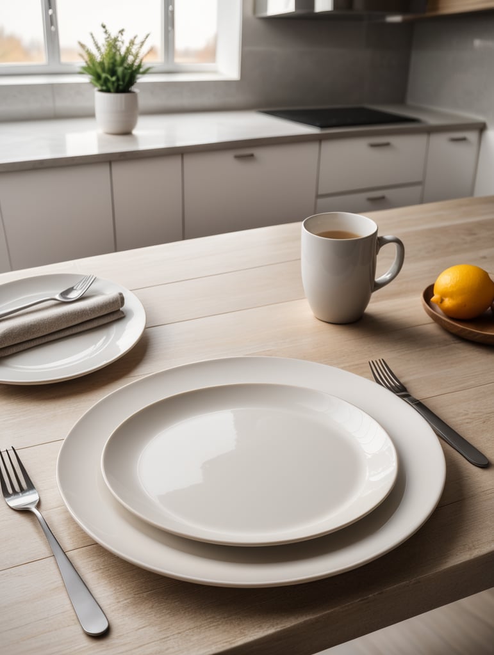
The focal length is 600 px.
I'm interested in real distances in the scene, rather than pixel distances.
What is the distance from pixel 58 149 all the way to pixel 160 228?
0.44 meters

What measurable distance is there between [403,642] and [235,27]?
2.67 metres

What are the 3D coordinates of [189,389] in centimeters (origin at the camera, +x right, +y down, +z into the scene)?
(-6, 7, 67)

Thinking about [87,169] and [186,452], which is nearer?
[186,452]

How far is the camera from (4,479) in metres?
0.57

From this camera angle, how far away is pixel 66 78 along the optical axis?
2.70 m

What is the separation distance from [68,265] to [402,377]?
23.7 inches

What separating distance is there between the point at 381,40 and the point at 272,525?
324cm

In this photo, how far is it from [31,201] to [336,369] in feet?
5.10

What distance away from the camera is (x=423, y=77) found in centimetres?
323

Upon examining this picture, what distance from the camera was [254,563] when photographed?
47 cm

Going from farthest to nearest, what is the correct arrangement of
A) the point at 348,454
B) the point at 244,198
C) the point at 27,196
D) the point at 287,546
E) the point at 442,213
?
1. the point at 244,198
2. the point at 27,196
3. the point at 442,213
4. the point at 348,454
5. the point at 287,546

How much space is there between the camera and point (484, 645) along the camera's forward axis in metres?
1.17

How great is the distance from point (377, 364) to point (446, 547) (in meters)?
0.30

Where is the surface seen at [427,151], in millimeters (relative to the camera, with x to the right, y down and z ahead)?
(817, -801, 2744)

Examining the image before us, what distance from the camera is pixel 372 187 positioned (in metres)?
2.67

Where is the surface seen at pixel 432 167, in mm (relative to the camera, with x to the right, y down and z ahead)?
(856, -739, 2795)

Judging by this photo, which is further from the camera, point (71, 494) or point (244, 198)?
point (244, 198)

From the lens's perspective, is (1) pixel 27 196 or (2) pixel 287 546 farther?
(1) pixel 27 196

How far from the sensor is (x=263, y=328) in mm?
852

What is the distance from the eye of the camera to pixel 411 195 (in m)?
2.80

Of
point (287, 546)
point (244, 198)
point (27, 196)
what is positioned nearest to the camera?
point (287, 546)

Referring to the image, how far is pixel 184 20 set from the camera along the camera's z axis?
292 cm
